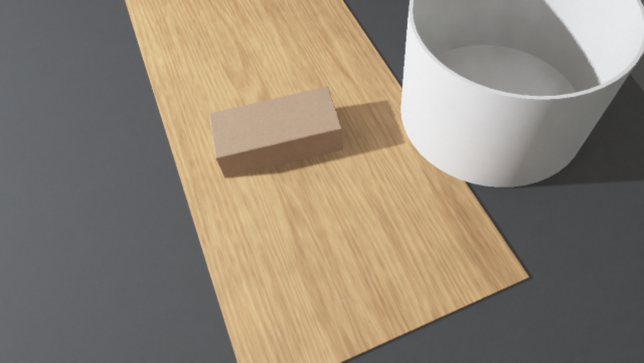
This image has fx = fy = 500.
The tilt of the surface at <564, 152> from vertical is 1°.
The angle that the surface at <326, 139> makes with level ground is 90°.
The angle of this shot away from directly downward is 31°.
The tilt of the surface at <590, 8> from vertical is 1°.
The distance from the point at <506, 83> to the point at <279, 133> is 27.7 centimetres.
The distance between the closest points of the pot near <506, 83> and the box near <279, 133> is 7.5 centimetres.
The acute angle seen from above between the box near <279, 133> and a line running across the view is 13°.
